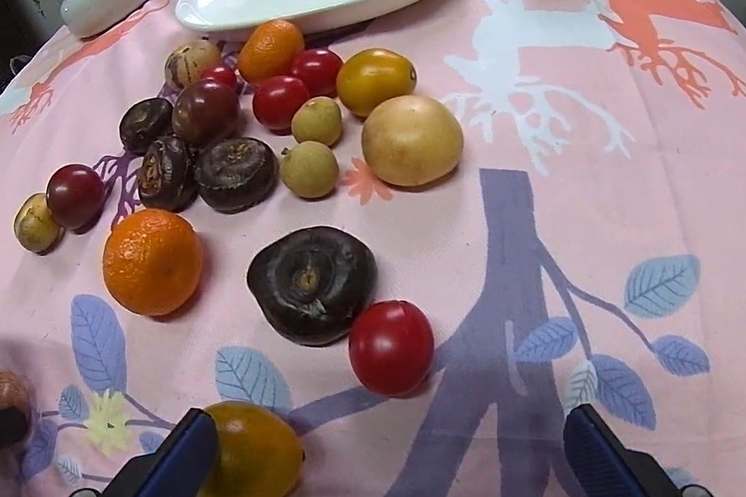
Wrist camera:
depth of the red tomato at 391,342
approximately 136 millimetres

How much jaw opening does the red tomato at 391,342 require?
approximately 29 millimetres

